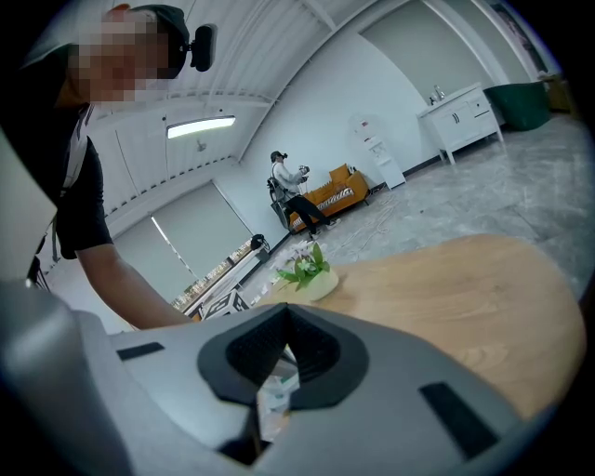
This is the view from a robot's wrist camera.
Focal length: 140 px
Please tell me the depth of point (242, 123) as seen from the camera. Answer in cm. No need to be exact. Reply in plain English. The estimated depth of point (242, 123) from the camera is 254 centimeters.
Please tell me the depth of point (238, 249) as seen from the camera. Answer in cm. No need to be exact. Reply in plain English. The estimated depth of point (238, 249) from the camera is 343 centimeters.
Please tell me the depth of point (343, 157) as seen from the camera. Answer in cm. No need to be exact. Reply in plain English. The estimated depth of point (343, 157) from the camera is 237 centimeters.
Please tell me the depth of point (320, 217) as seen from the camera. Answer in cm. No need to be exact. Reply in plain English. The estimated depth of point (320, 217) from the camera is 240 centimeters.
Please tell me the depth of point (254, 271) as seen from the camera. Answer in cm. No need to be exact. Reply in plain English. The estimated depth of point (254, 271) from the camera is 334 centimeters.
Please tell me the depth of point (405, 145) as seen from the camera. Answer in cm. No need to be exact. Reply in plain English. The estimated depth of point (405, 145) from the camera is 165 centimeters.
